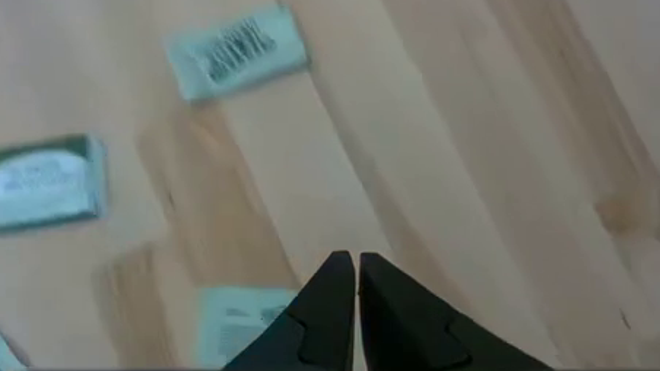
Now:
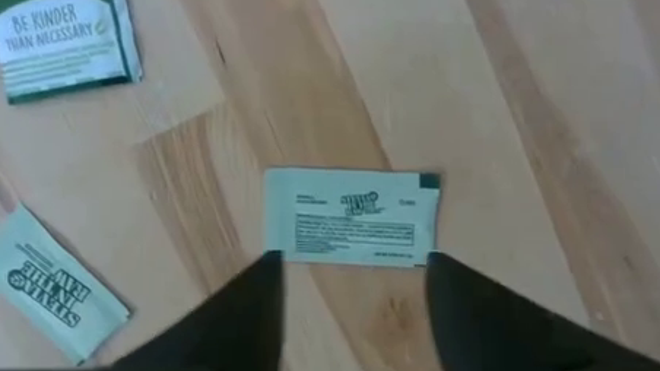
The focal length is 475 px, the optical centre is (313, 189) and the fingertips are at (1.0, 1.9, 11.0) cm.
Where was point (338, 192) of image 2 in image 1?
[258, 306]
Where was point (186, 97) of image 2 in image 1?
[139, 230]
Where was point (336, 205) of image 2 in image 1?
[256, 317]
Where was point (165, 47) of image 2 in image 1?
[128, 193]
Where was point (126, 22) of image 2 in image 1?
[99, 174]
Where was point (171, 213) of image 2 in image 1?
[118, 328]
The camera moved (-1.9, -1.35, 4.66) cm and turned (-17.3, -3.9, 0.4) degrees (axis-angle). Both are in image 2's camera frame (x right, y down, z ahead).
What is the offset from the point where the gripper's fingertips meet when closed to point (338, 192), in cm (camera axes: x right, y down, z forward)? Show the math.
Match in image 1: (258, 306)
Lens distortion: small
Corrected for the turn = (258, 306) rotated by (17.3, 3.9, -0.4) degrees = (292, 160)
Disparity in x = 292 - 338 = -46 px
Pixels from centre = 292 - 313 = -21 px
Depth = (focal length * move right - pixels from centre * move ahead) / disparity = (475 * (-1.9) - (-21) * 4.66) / (-46) = (-902.5 - (-97.86)) / (-46) = -804.64 / (-46) = 17.5 cm
Right of the camera = (x - centre x) * depth / focal length = (338 - 313) * 17.5 / 475 = 0.9 cm
Down from the camera = (y - centre y) * depth / focal length = (192 - 189) * 17.5 / 475 = 0.1 cm
Offset = (right, down, depth) - fingertips = (0.9, 0.1, 17.5) - (1.0, 1.9, 11.0) = (-0.1, -1.8, 6.5) cm
Between the fingers? no
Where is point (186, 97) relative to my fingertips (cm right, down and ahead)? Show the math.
Match in image 1: (139, 230)
Lens distortion: small
Corrected for the turn = (139, 230) rotated by (17.3, 3.9, -0.4) degrees = (172, 87)
Disparity in x = 172 - 186 = -14 px
Pixels from centre = 172 - 313 = -141 px
Depth = (focal length * move right - pixels from centre * move ahead) / disparity = (475 * (-1.9) - (-141) * 4.66) / (-14) = (-902.5 - (-657.06)) / (-14) = -245.44 / (-14) = 17.5 cm
Right of the camera = (x - centre x) * depth / focal length = (186 - 313) * 17.5 / 475 = -4.7 cm
Down from the camera = (y - centre y) * depth / focal length = (97 - 189) * 17.5 / 475 = -3.4 cm
Offset = (right, down, depth) - fingertips = (-4.7, -3.4, 17.5) - (1.0, 1.9, 11.0) = (-5.7, -5.3, 6.5) cm
Between the fingers? no
